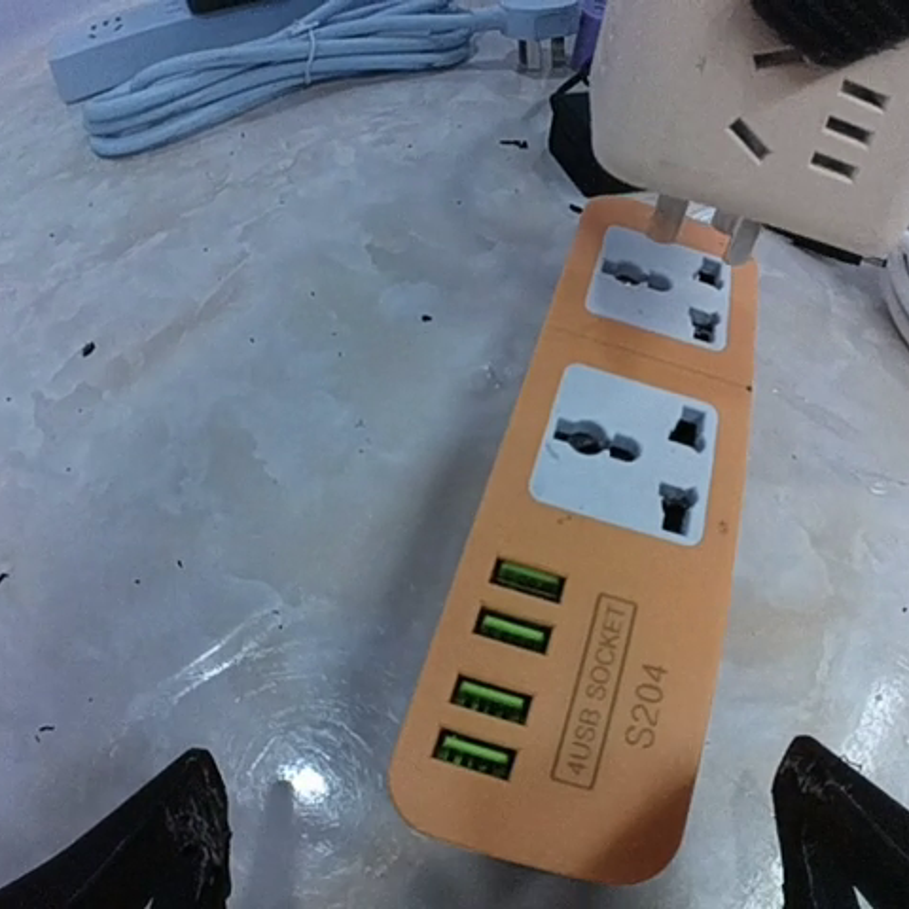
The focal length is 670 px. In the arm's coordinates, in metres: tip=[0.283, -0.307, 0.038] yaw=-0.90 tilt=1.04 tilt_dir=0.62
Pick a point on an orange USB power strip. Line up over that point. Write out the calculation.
Orange USB power strip: at (550, 748)
Going straight down, the gripper lands at: (498, 786)
Offset right in the picture: about 0.008 m
Offset up in the picture: about 0.005 m
Picture right, in the arm's axes = (cos(yaw), sin(yaw)) = (cos(-0.90), sin(-0.90)) = (0.622, -0.783)
Picture up, in the arm's axes = (-sin(yaw), cos(yaw)) = (0.783, 0.622)
Move = offset right * picture right + offset up * picture up = 0.008 * (0.622, -0.783) + 0.005 * (0.783, 0.622) = (0.009, -0.003) m
Goal = tip + move = (0.283, -0.307) + (0.009, -0.003) = (0.292, -0.310) m
Length of the move = sqrt(0.009^2 + (-0.003)^2) = 0.009 m
Lined up to begin with (within 0.02 m)? 0.009 < 0.02, so yes
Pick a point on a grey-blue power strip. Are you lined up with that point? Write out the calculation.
Grey-blue power strip: at (95, 57)
Going straight down, the gripper lands at: (498, 786)
Offset right in the picture: about -0.180 m
Offset up in the picture: about 0.274 m
Picture right, in the arm's axes = (cos(yaw), sin(yaw)) = (cos(-0.90), sin(-0.90)) = (0.622, -0.783)
Picture up, in the arm's axes = (-sin(yaw), cos(yaw)) = (0.783, 0.622)
Move = offset right * picture right + offset up * picture up = -0.180 * (0.622, -0.783) + 0.274 * (0.783, 0.622) = (0.103, 0.311) m
Goal = tip + move = (0.283, -0.307) + (0.103, 0.311) = (0.386, 0.004) m
Length of the move = sqrt(0.103^2 + 0.311^2) = 0.328 m
Lined up (within 0.02 m)? 0.328 >= 0.02, so no
